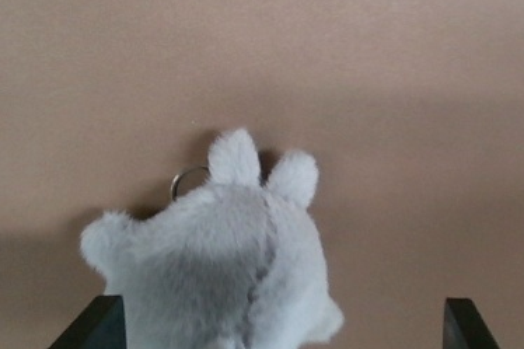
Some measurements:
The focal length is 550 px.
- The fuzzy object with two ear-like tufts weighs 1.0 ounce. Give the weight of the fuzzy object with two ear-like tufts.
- 1.0 ounce
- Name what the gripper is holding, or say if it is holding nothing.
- Nothing
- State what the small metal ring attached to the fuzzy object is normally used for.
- Attaching to keys or a bag
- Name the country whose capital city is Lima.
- Peru
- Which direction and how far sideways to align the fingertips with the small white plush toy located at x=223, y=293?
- Probably 2.4cm left.
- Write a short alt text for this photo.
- Pale grey plush on a brown surface
